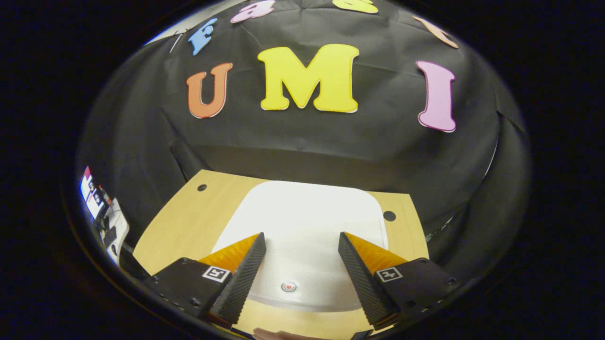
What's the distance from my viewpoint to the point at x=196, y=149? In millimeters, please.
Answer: Roughly 698 mm.
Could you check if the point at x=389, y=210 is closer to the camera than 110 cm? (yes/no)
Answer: Yes.
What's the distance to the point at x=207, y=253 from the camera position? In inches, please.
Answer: Roughly 14.3 in.
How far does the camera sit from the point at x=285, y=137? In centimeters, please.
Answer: Roughly 56.9 cm.
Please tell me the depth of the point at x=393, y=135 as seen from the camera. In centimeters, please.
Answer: Roughly 43.6 cm.
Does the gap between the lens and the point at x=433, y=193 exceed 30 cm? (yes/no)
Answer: Yes.
